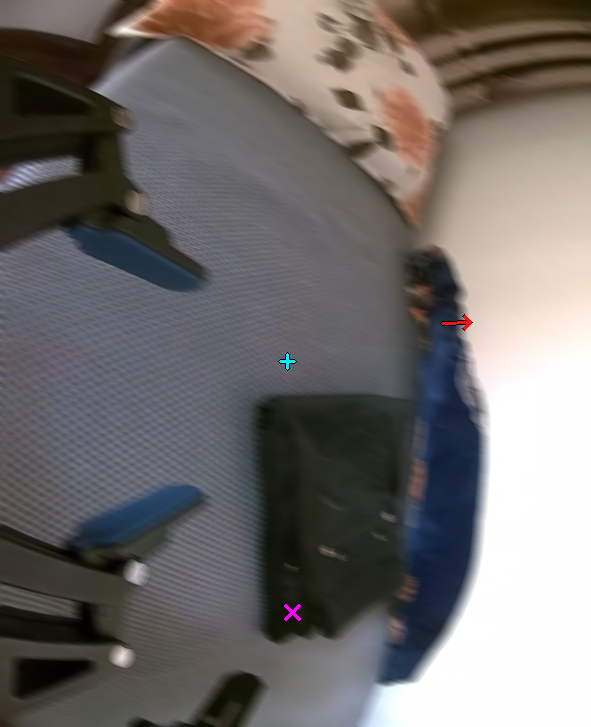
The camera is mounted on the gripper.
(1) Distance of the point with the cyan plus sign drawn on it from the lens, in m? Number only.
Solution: 0.31
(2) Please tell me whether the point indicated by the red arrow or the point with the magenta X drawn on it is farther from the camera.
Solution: point indicated by the red arrow
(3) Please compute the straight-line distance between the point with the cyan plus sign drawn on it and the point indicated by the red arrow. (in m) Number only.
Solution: 0.43
